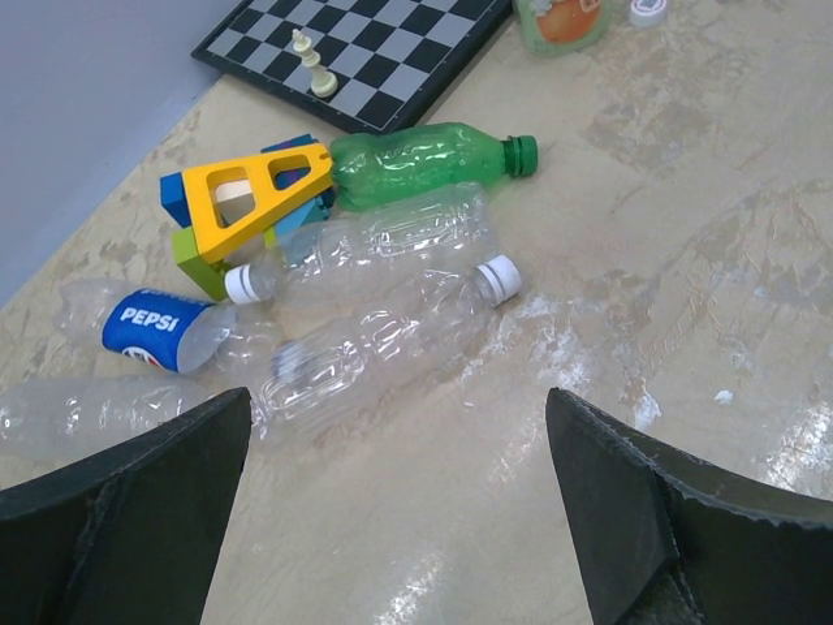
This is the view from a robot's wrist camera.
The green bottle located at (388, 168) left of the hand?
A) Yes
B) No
A) Yes

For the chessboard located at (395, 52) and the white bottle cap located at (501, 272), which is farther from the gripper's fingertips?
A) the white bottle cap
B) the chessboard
B) the chessboard

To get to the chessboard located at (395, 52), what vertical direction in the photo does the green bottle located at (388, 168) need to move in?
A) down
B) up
B) up

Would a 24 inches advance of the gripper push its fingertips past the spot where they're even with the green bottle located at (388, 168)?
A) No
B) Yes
B) Yes

